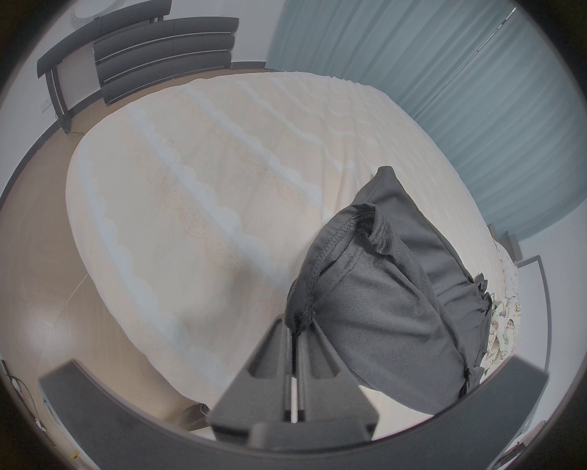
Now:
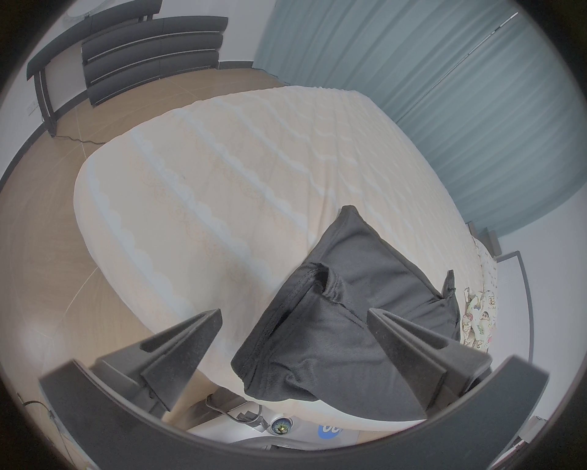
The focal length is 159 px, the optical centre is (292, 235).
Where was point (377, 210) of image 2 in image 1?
hidden
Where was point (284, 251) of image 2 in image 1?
[290, 229]
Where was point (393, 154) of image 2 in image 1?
[413, 144]
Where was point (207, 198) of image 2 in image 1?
[195, 161]
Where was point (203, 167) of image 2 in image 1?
[196, 132]
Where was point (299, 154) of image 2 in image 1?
[311, 127]
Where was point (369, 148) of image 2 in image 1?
[388, 134]
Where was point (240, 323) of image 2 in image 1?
[218, 326]
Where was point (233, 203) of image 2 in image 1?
[225, 168]
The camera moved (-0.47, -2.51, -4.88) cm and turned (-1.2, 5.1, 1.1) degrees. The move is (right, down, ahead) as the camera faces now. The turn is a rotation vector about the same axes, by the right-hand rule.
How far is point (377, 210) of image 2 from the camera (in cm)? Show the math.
In image 1: hidden, so can't triangulate
Depth by eye ≈ 28.7 cm
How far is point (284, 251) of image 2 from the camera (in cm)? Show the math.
In image 1: (290, 229)
Lens distortion: small
Corrected for the turn = (290, 229) rotated by (1.2, -5.1, -1.1) degrees = (276, 226)
Parallax in y = 226 - 251 = -25 px
Pixels from centre = 226 - 235 = -9 px
Depth = (focal length · move down - pixels from centre · move ahead) / parallax = (159 · (-2.51) - (-9) · (-4.88)) / (-25) = (-399.09 - 43.92) / (-25) = -443.01 / (-25) = 17.7 cm
